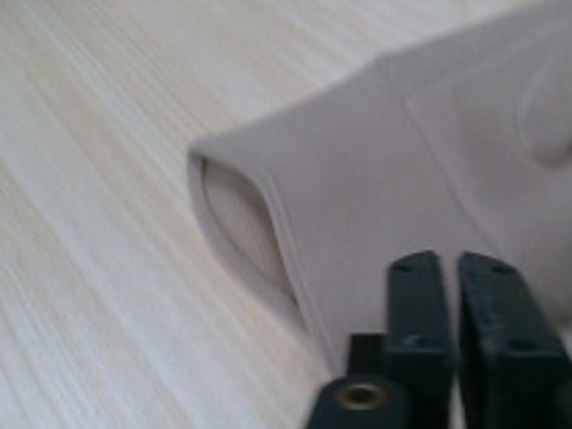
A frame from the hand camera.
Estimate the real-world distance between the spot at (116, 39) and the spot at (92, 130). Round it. Just about 4 cm.
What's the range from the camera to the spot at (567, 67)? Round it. Its depth is about 15 cm.
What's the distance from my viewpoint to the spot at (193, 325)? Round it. The spot at (193, 325) sits about 15 cm away.
